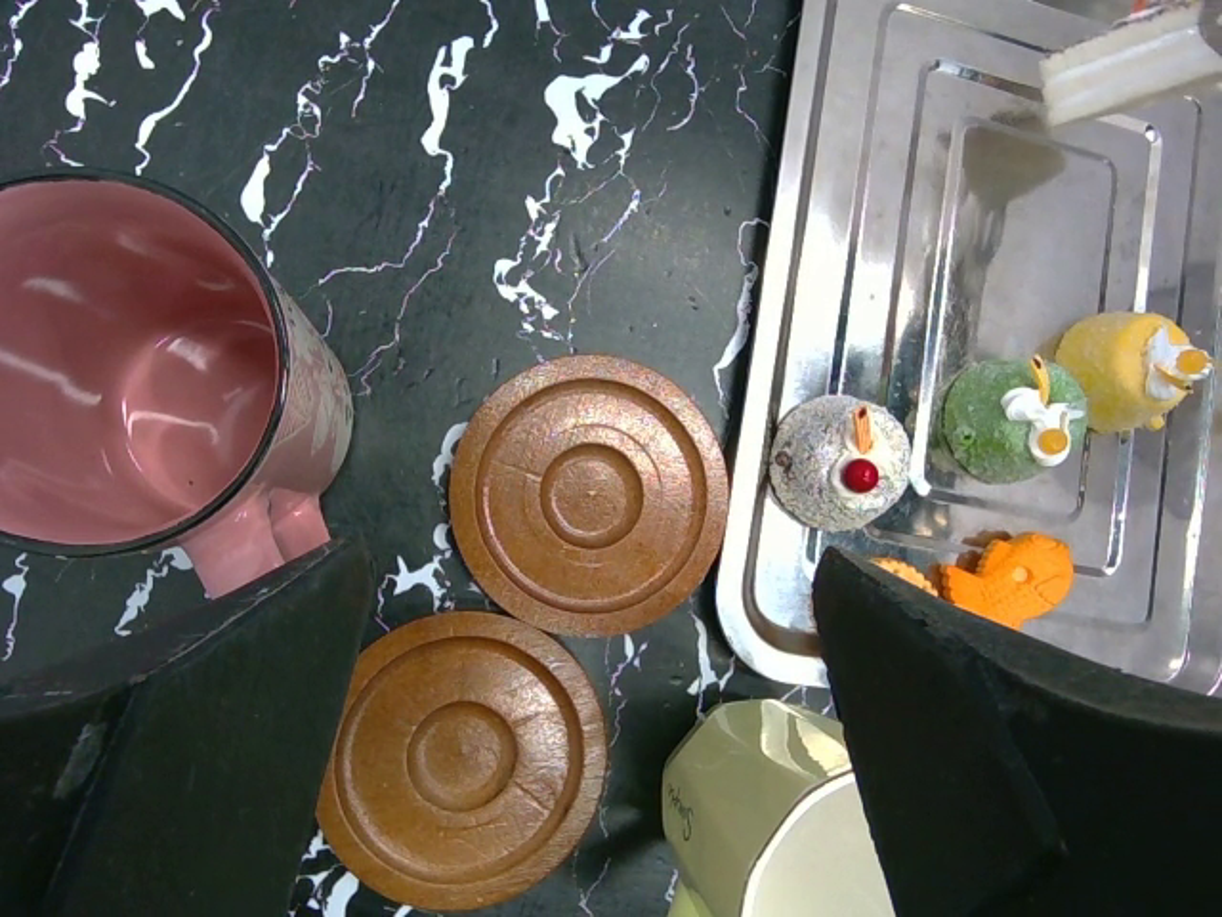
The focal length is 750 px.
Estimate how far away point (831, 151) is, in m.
0.326
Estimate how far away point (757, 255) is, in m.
0.319
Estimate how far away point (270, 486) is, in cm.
18.6
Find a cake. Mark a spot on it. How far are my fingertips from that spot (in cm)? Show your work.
Where the fingertips would meet: pixel (587, 559), depth ≈ 14.9 cm
Cake: pixel (1135, 362), depth ≈ 31.5 cm
Forward = object depth - fingertip depth = 31.5 - 14.9 = 16.6 cm
Right of the fingertips ≈ 23.1 cm
Down from the fingertips ≈ -6.2 cm
Distance = √(forward² + right² + down²) = √(16.6² + 23.1² + (-6.2)²) = 29.1 cm
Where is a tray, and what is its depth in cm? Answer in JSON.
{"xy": [948, 234], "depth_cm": 33.6}
